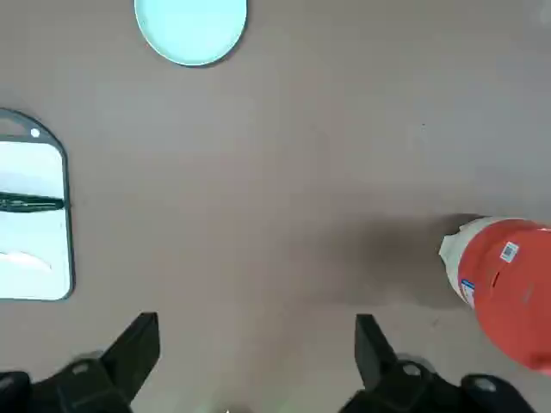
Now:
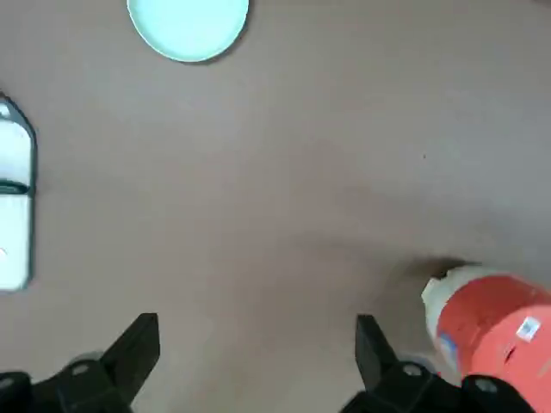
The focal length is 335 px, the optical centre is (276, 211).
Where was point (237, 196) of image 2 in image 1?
[257, 183]
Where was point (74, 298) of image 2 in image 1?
[117, 300]
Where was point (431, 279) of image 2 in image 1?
[445, 237]
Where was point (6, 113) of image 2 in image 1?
[37, 135]
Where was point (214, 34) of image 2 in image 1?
[218, 38]
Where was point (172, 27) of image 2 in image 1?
[179, 36]
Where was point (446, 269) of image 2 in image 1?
[458, 225]
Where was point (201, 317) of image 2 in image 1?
[238, 302]
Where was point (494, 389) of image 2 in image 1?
on the gripper
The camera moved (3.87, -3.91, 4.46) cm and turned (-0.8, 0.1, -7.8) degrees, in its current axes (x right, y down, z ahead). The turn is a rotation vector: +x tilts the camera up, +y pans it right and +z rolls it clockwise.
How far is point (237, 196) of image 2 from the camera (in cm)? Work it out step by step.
Same point in image 1: (257, 183)
Lens distortion: small
Without the rotation = (257, 183) rotated by (0.8, -0.1, 7.8) degrees = (261, 176)
Parallax in x = 261 - 237 = 24 px
Pixels from centre = 261 - 276 = -15 px
Depth = (focal length * move right - pixels from centre * move ahead) / parallax = (335 * 3.87 - (-15) * 4.46) / 24 = (1296.45 - (-66.9)) / 24 = 1363.35 / 24 = 56.8 cm
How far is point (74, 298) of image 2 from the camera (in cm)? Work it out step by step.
Same point in image 1: (117, 300)
Lens distortion: small
Without the rotation = (117, 300) rotated by (0.8, -0.1, 7.8) degrees = (107, 273)
Parallax in x = 107 - 74 = 33 px
Pixels from centre = 107 - 276 = -169 px
Depth = (focal length * move right - pixels from centre * move ahead) / parallax = (335 * 3.87 - (-169) * 4.46) / 33 = (1296.45 - (-753.74)) / 33 = 2050.19 / 33 = 62.1 cm
